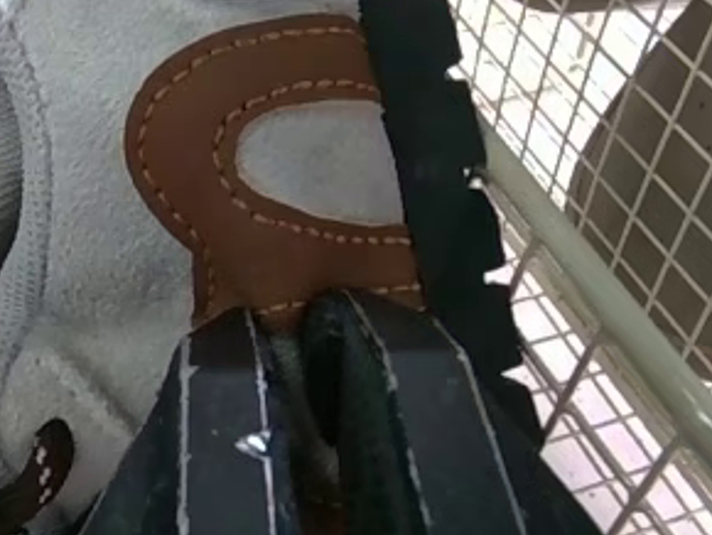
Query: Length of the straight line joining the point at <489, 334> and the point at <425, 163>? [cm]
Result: 2.0 cm
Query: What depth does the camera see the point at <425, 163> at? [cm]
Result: 10.6 cm
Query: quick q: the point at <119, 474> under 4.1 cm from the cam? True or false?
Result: false
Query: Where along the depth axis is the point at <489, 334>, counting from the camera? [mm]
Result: 107 mm
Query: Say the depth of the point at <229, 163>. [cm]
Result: 9.8 cm
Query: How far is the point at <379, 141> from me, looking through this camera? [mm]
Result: 104 mm
